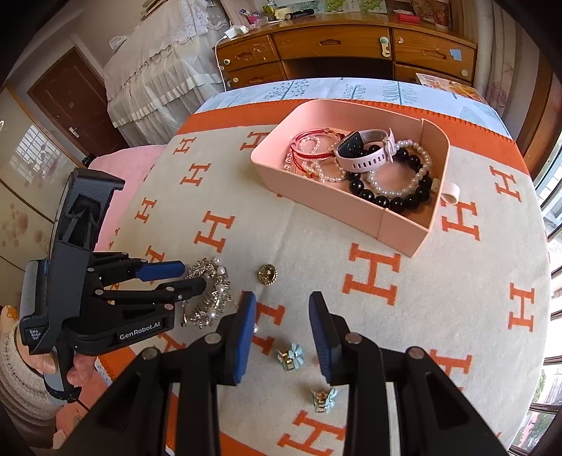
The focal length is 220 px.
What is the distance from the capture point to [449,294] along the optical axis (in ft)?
0.443

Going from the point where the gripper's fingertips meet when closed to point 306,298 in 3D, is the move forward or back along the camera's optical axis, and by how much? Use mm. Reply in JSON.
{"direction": "forward", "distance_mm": 45}

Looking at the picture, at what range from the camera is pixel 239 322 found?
9.1 centimetres

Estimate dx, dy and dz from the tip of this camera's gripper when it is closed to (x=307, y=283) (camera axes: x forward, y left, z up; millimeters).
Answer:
(51, -21, 1)

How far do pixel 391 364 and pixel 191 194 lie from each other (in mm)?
296

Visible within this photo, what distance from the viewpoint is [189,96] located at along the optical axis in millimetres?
973

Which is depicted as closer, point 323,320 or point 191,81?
point 323,320

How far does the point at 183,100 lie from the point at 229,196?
124.6 centimetres

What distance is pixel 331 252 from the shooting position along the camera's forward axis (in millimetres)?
185

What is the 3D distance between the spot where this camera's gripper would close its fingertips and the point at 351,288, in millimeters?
67

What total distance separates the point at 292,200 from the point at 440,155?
163mm

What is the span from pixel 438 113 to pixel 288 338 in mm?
360

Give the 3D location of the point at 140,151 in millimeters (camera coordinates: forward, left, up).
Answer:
(764, 648, 414)

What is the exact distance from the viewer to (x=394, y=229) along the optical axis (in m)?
0.144

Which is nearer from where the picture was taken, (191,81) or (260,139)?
(260,139)

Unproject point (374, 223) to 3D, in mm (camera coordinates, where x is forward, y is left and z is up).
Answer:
(157, -73, 15)

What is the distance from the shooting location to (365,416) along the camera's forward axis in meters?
0.040

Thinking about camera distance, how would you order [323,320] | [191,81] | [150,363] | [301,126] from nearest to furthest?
[150,363] → [323,320] → [301,126] → [191,81]

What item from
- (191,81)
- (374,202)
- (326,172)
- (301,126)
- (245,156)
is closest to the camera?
(374,202)

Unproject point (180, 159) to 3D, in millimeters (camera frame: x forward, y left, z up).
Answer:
(337, 182, 149)

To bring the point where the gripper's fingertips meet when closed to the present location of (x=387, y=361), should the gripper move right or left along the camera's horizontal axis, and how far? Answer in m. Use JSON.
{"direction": "right", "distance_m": 0.041}

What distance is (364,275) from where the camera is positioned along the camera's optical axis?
167mm

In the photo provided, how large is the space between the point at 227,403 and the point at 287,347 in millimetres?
82

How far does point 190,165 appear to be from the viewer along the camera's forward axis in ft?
1.035

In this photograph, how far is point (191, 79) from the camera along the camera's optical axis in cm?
84.2

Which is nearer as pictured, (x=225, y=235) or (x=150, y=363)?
(x=150, y=363)

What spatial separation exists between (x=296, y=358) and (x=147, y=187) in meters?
0.377
